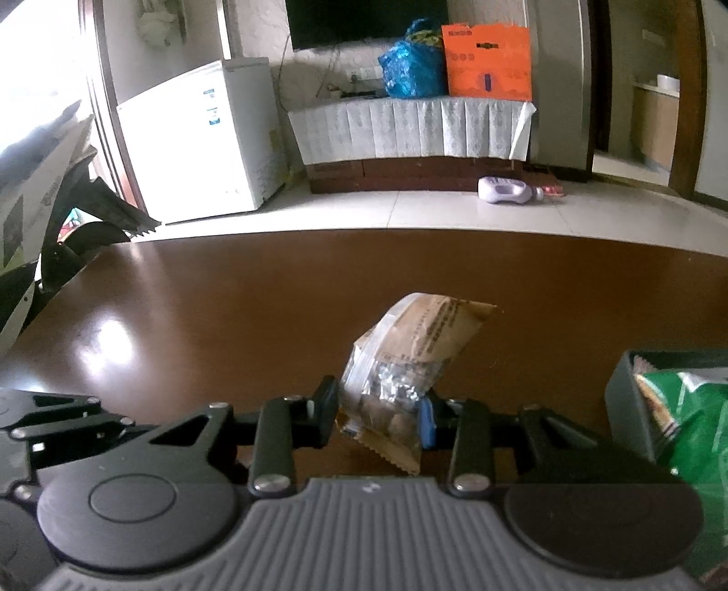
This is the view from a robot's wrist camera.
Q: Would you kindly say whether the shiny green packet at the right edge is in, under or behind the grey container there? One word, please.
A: In
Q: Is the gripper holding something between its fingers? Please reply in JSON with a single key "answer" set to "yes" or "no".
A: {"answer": "yes"}
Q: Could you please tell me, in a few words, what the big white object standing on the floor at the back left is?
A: A chest freezer
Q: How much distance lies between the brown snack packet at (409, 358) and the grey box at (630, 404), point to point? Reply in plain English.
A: Roughly 133 millimeters in a straight line.
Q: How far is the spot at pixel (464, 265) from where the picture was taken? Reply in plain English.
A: The spot at pixel (464, 265) sits about 303 millimeters away.
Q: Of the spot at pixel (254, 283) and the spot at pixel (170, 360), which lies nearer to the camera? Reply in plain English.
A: The spot at pixel (170, 360), I think.
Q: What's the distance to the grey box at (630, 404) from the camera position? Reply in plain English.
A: 135 millimeters or so.
